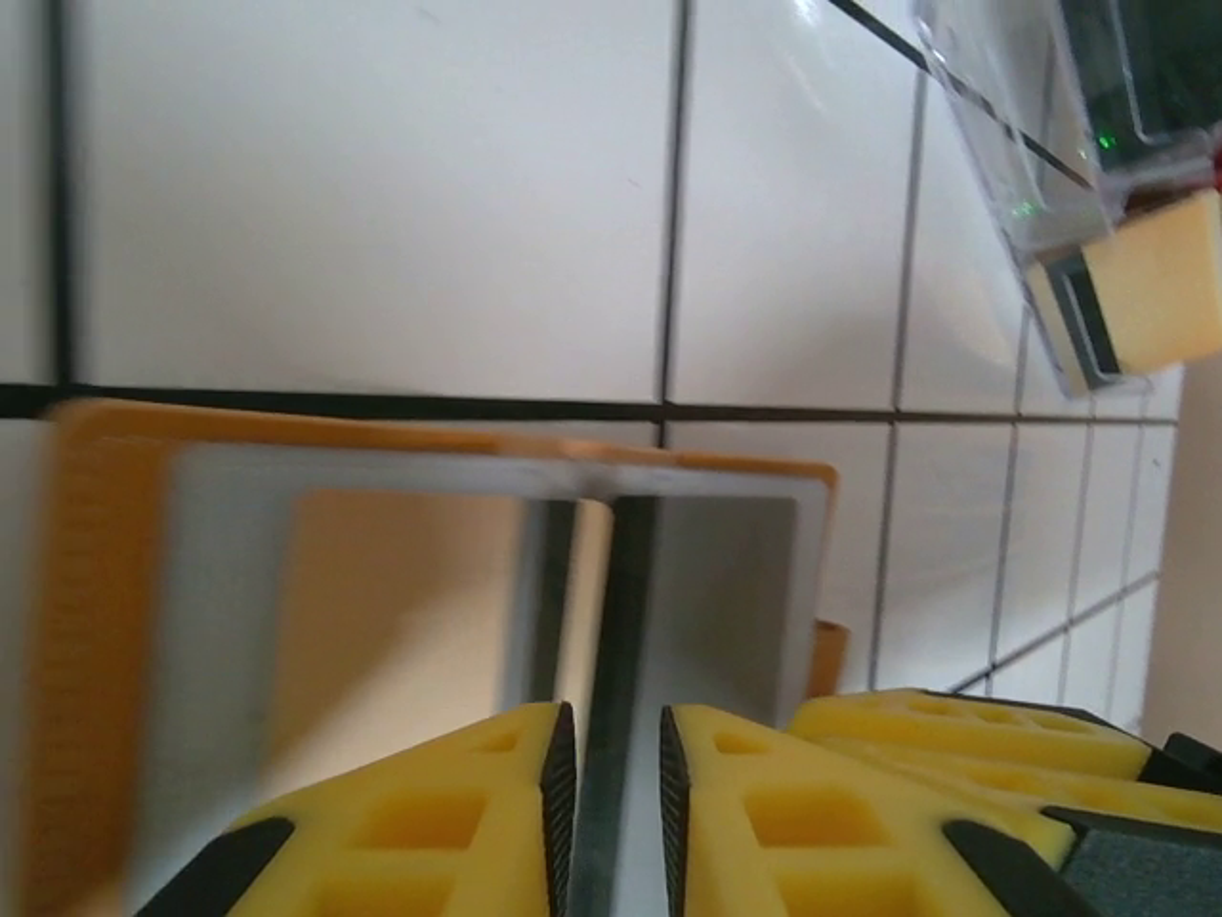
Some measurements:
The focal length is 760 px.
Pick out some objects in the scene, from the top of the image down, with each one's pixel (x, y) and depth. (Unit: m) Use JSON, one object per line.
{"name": "beige sponge block", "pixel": [1158, 281], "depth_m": 0.269}
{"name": "orange and gray tray", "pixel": [157, 654], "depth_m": 0.086}

